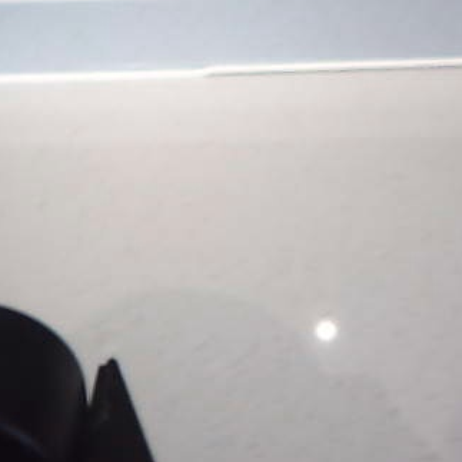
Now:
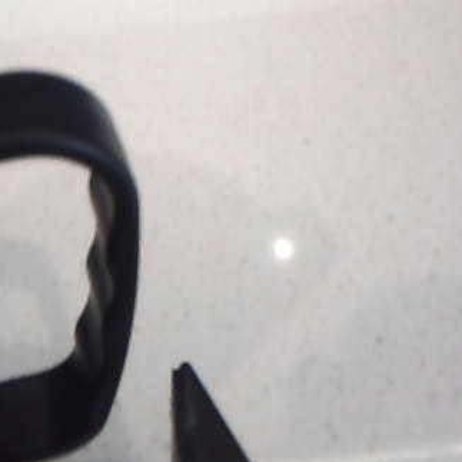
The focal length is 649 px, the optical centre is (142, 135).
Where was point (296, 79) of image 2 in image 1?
[326, 236]
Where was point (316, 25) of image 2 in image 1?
[352, 176]
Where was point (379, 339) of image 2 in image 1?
out of view
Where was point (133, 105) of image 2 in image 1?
[171, 248]
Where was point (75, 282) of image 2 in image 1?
hidden
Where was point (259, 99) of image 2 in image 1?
[289, 254]
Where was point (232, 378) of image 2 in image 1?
out of view
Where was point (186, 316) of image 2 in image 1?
out of view
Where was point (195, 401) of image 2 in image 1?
on the gripper
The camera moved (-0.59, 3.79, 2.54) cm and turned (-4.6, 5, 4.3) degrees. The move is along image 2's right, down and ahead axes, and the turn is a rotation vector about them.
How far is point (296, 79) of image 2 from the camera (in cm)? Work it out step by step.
Same point in image 1: (326, 236)
Lens distortion: small
Without the rotation = (326, 236) rotated by (4.6, -5, -4.3) degrees = (270, 170)
Disparity in y = 170 - 79 = 91 px
Pixels from centre = 170 - 135 = 35 px
Depth = (focal length × move down - pixels from centre × move ahead) / disparity = (649 × 3.79 - 35 × 2.54) / 91 = (2459.71 - 88.9) / 91 = 2370.81 / 91 = 26.1 cm
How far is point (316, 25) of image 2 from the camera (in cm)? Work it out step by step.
Same point in image 1: (352, 176)
Lens distortion: small
Without the rotation = (352, 176) rotated by (4.6, -5, -4.3) degrees = (291, 110)
Disparity in y = 110 - 25 = 85 px
Pixels from centre = 110 - 135 = -25 px
Depth = (focal length × move down - pixels from centre × move ahead) / disparity = (649 × 3.79 - (-25) × 2.54) / 85 = (2459.71 - (-63.5)) / 85 = 2523.21 / 85 = 29.7 cm
